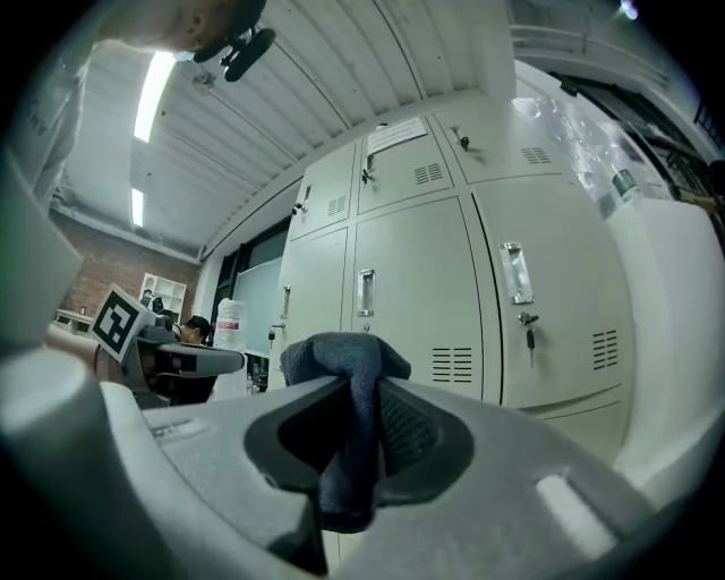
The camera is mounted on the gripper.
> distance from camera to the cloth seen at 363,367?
10.0 centimetres.
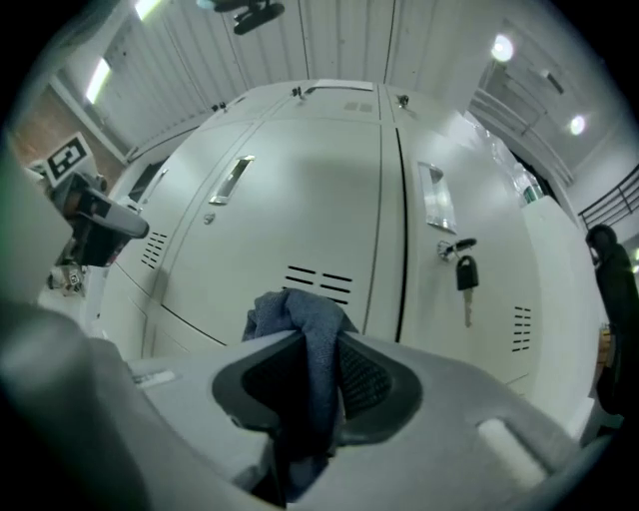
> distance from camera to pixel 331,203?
17.6 centimetres.
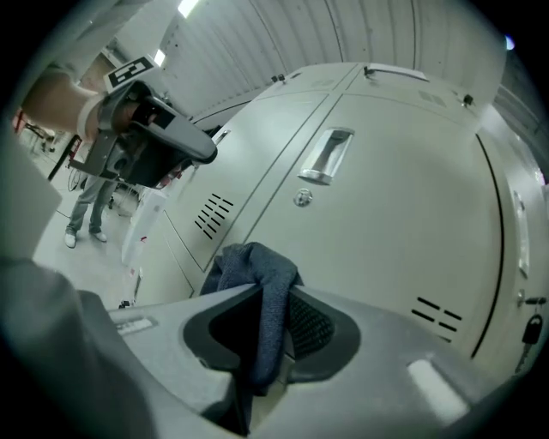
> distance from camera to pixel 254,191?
17.3 centimetres.
